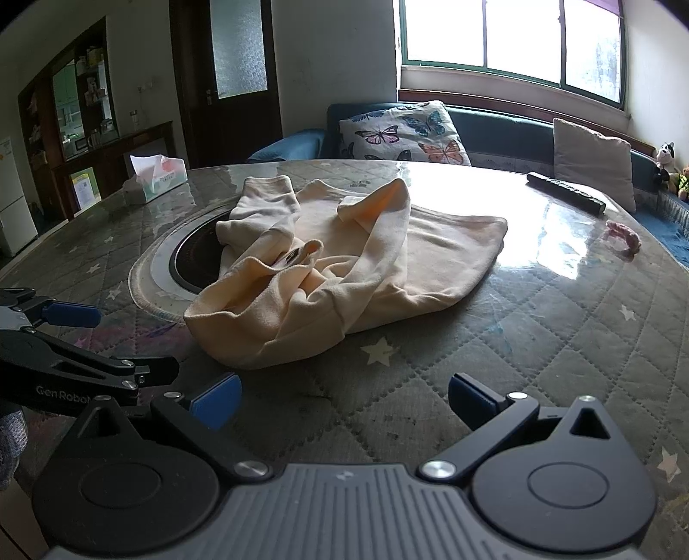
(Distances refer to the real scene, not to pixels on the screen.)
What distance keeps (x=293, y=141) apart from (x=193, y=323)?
5.031ft

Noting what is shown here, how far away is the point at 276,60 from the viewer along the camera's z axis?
1649 mm

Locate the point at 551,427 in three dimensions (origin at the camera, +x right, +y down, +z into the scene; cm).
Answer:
(5.9, 3.6, 7.2)

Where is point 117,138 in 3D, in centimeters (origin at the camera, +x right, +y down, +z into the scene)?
(-192.0, -136.4, 195.0)

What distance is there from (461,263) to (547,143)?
1848mm

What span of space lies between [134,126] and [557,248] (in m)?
3.033

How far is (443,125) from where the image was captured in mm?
1448

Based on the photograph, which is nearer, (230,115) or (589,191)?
(589,191)

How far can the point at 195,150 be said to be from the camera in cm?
218.7

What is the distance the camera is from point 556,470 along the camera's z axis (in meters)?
0.048

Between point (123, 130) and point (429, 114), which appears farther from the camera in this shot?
point (123, 130)

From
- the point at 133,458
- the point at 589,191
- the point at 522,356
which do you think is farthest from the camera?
the point at 589,191

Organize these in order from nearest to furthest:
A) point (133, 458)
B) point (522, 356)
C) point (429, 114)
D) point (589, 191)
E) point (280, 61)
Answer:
point (133, 458), point (522, 356), point (589, 191), point (429, 114), point (280, 61)

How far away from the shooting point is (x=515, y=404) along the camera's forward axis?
0.269ft

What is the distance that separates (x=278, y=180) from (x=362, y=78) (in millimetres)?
1665

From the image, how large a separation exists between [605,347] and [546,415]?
0.187 m

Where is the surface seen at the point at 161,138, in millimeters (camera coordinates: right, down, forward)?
(-1453, -1284, 2010)

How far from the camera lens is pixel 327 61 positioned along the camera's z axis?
161.0cm

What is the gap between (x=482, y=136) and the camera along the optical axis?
155.8cm

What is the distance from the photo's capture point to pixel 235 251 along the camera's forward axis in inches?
12.61

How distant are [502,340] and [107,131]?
3.282 metres

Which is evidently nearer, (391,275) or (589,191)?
(391,275)

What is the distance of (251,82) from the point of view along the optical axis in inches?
81.98
